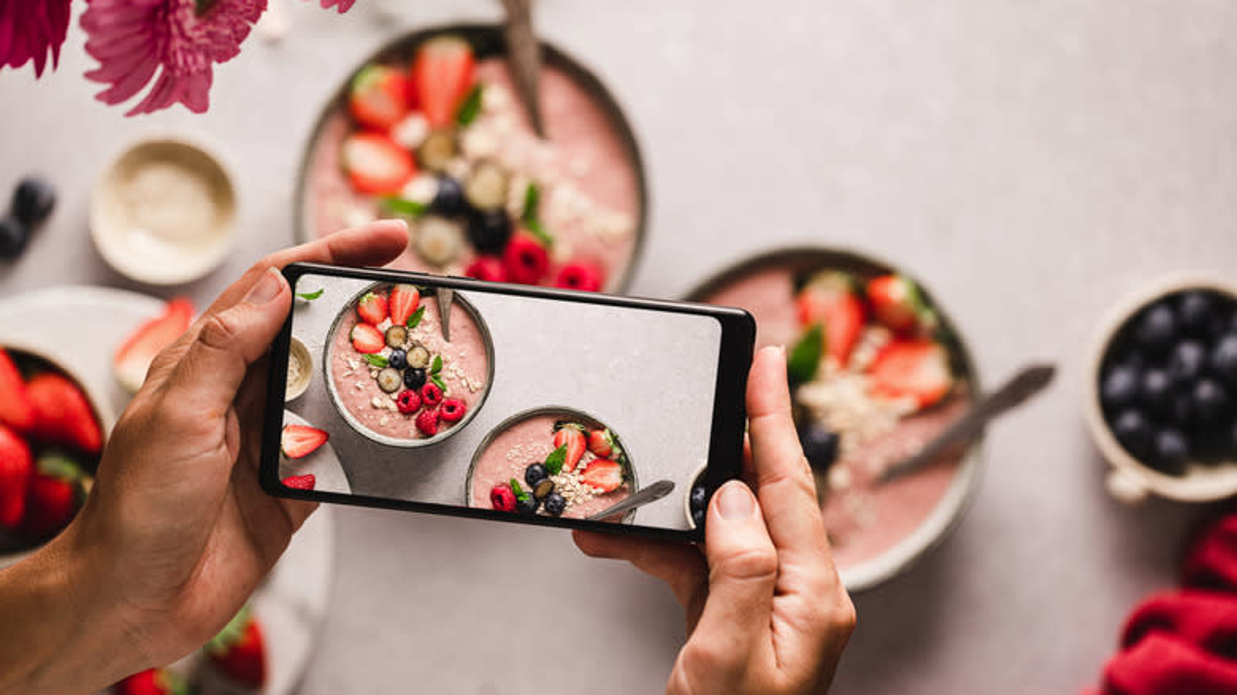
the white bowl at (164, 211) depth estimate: 0.556 meters
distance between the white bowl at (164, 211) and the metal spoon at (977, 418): 0.381 meters
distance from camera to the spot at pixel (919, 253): 0.585 meters
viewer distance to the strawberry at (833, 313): 0.546 meters
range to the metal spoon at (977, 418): 0.518 meters
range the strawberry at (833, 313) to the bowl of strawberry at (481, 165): 0.174 meters
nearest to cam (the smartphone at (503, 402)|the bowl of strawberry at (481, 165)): The smartphone
